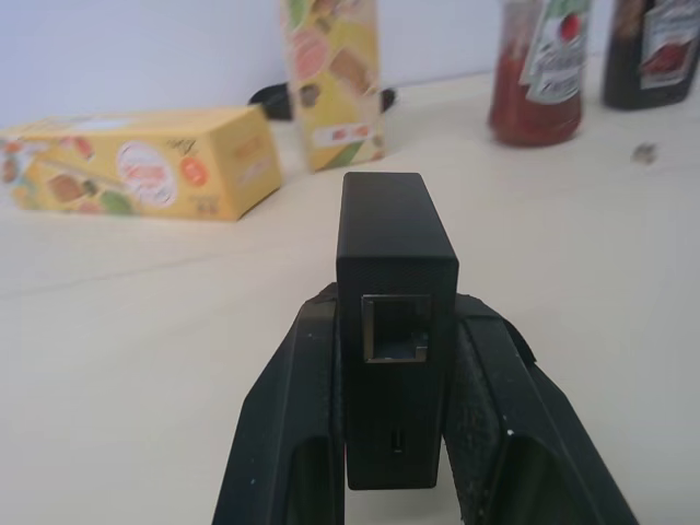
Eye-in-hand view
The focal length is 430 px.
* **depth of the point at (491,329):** 0.07 m
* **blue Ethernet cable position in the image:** not in view
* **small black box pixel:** (393,246)
